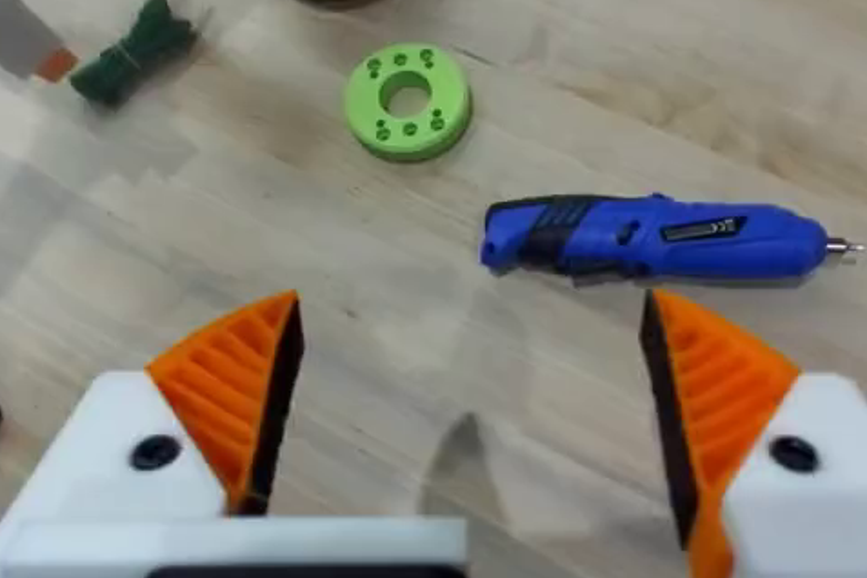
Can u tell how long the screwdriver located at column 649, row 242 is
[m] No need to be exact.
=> 0.23 m.
